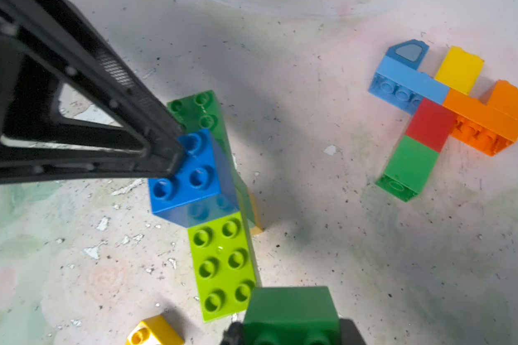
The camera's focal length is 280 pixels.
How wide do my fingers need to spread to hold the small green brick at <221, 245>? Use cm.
2.9 cm.
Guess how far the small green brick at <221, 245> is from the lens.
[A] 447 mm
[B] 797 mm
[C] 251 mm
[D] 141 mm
D
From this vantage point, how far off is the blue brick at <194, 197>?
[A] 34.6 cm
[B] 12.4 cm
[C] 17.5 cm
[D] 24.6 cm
B
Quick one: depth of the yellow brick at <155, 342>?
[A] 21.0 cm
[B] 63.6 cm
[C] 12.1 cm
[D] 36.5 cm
A
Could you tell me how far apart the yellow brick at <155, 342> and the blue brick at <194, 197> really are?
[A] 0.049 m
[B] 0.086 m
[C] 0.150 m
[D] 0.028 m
C
